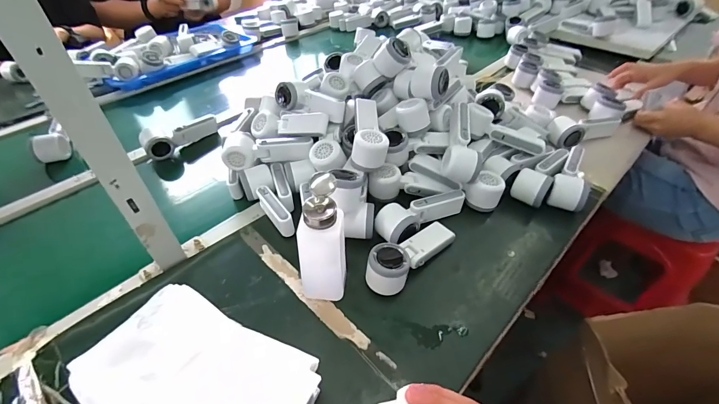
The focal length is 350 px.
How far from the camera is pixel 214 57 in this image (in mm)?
1090

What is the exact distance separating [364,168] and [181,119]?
793 mm

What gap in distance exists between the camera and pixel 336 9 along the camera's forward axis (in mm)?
1378

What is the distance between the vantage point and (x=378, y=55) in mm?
670

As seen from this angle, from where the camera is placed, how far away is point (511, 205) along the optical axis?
0.640 metres

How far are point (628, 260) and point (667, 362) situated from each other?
45.7 cm

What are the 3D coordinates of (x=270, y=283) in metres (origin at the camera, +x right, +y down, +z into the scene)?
(-0.134, 0.123, 0.520)

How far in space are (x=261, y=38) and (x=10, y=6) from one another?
3.481ft

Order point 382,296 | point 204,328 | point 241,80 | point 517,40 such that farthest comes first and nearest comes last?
1. point 241,80
2. point 517,40
3. point 382,296
4. point 204,328

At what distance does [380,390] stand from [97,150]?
1.391 ft

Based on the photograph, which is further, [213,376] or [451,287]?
[451,287]

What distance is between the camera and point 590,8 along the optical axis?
48.43 inches

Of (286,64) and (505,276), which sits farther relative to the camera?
(286,64)

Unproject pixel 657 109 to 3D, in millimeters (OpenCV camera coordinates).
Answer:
(637, -198, 767)

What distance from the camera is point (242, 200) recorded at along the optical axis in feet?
2.179

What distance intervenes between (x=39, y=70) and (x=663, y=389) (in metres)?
1.484

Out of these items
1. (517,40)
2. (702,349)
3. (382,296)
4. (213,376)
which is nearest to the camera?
(213,376)

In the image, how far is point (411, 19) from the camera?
132.2 centimetres

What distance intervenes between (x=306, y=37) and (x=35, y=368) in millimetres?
1232

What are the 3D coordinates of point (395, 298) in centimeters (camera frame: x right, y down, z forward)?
(5.2, 14.2, 51.5)

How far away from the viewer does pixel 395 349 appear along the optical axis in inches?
17.87

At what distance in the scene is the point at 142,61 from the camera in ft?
3.196

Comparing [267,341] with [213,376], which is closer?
[213,376]
